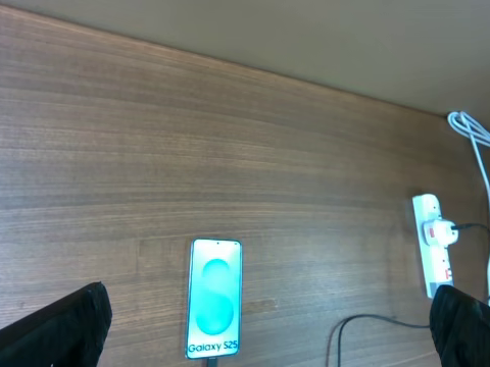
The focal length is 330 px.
side-to-side offset of the phone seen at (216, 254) from fingertips
Answer in centimetres. No need to be exact.
=> 8 centimetres left
From the fingertips, how far forward (along the gripper axis) is the phone? Answer in centimetres. No need to be exact.
=> ~29 centimetres
